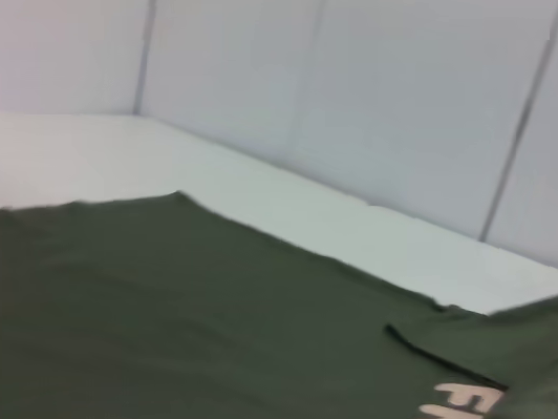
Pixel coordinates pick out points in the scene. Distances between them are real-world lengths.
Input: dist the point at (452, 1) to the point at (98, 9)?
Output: 62.8 centimetres.
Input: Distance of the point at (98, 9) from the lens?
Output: 118.0 centimetres.
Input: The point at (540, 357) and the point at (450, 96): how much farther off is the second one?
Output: 40.8 centimetres.
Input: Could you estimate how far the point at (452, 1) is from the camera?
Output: 95.2 centimetres.
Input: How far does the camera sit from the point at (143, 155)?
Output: 104.0 centimetres.
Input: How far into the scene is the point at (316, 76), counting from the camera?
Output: 111.0 centimetres.
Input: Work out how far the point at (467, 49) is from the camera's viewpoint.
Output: 94.6 centimetres.
